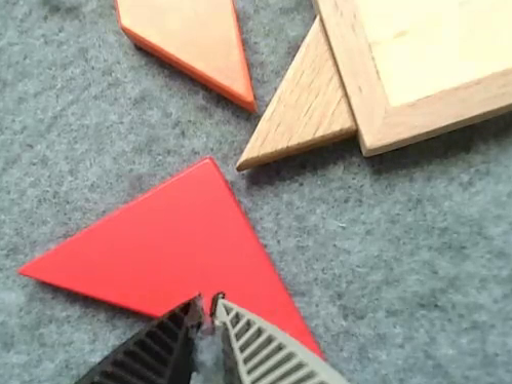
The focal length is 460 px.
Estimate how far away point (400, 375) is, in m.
0.126
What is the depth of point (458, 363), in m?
0.124
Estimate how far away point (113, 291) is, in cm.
13.3
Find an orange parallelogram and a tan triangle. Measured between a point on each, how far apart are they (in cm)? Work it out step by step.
Orange parallelogram: at (191, 32), depth ≈ 13.3 cm
Tan triangle: at (307, 114), depth ≈ 12.7 cm
Offset in the image plane ≈ 4.1 cm
Depth offset = 13.3 - 12.7 = 0.6 cm
Total distance = sqrt(offset in the image plane^2 + depth offset^2) = sqrt(4.1^2 + 0.6^2) = 4.1 cm
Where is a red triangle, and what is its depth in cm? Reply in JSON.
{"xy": [182, 242], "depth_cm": 13.1}
